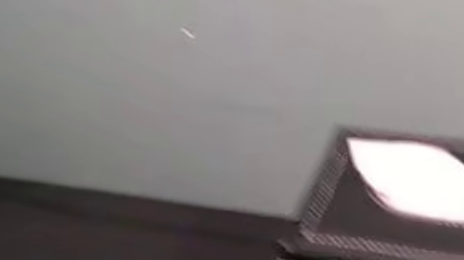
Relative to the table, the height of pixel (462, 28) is 0.075 m.
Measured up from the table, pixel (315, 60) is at 0.026 m.
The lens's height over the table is 0.281 m.
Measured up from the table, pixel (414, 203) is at 0.098 m.
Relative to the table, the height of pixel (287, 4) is 0.086 m.
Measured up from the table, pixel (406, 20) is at 0.078 m.
